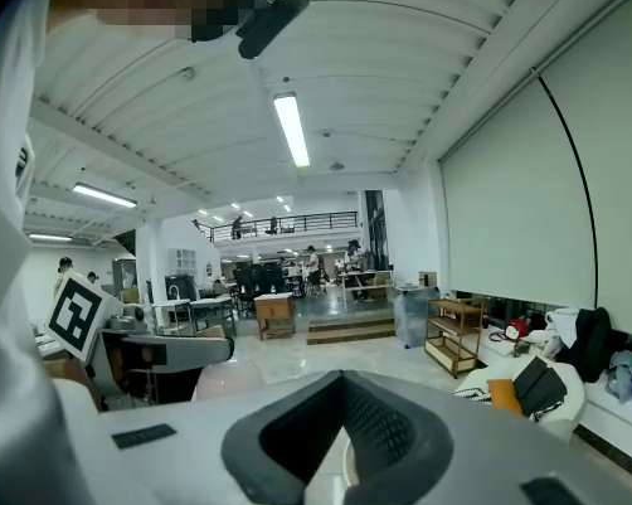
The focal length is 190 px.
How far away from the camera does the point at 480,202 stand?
1.522m

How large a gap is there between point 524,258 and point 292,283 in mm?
4370

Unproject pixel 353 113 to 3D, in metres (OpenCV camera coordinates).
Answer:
(0.362, -1.566, 1.892)

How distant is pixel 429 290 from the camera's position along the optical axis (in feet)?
6.810

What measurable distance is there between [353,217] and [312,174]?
1.720 meters

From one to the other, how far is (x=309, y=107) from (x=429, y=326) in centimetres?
290.9

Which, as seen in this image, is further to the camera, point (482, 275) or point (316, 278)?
point (316, 278)

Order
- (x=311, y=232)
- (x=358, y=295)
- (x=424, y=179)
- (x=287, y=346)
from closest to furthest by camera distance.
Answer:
(x=424, y=179), (x=287, y=346), (x=358, y=295), (x=311, y=232)

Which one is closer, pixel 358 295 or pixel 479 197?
pixel 479 197

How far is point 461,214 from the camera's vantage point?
1849 millimetres

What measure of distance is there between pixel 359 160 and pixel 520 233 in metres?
2.477

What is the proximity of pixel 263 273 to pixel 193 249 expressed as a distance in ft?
7.128

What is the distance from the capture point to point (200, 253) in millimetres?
4692

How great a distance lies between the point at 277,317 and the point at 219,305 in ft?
3.563

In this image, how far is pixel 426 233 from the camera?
96.74 inches

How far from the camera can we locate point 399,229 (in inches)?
136.24

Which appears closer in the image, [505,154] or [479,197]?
[505,154]

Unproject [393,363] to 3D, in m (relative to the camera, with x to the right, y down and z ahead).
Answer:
(0.836, 1.233, 1.781)

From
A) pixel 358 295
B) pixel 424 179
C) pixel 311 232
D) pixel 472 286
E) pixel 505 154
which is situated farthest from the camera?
pixel 311 232

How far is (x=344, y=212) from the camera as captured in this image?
4650mm

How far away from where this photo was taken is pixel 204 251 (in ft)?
15.703

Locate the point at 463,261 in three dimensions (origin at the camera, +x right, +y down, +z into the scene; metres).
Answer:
(1.732, 0.070, 1.834)

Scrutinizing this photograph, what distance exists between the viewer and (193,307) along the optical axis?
10.370ft
